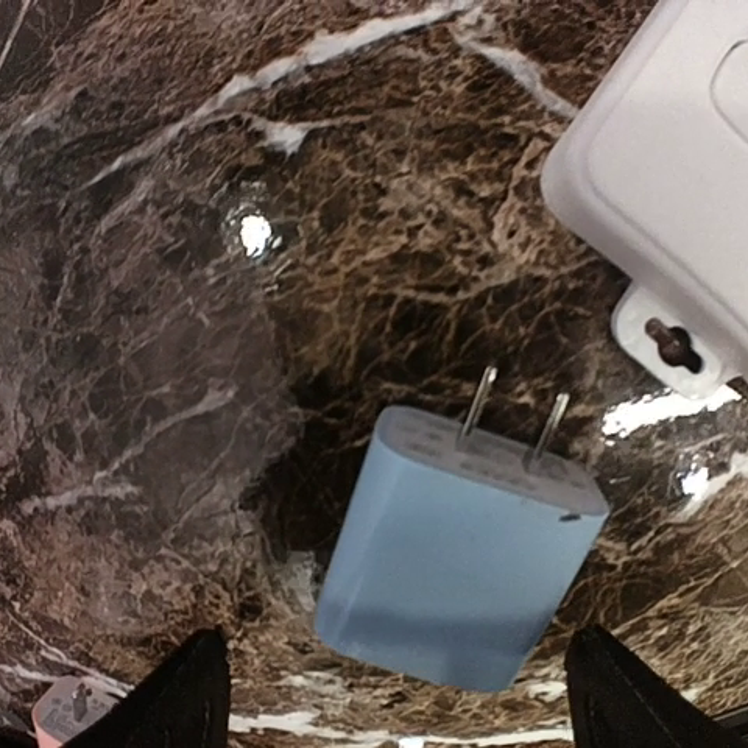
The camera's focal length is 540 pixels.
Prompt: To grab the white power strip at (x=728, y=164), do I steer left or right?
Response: right

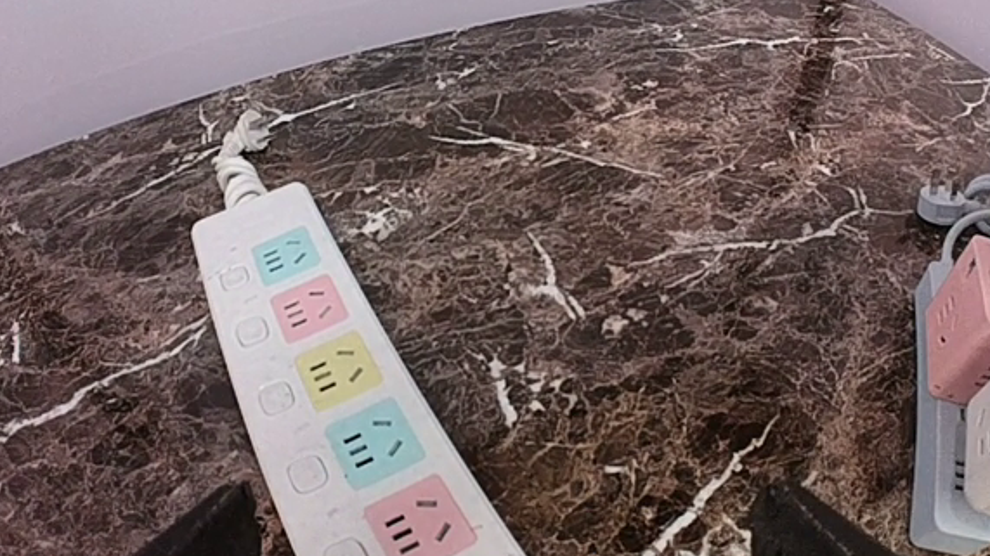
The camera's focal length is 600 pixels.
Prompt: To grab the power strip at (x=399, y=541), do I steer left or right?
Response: left

